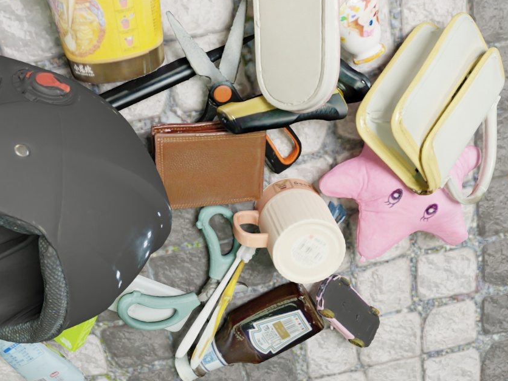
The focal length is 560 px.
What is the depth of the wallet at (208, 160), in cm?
60.3
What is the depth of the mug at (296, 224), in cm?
62.5
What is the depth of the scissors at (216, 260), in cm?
66.6
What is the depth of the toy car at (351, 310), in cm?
70.8
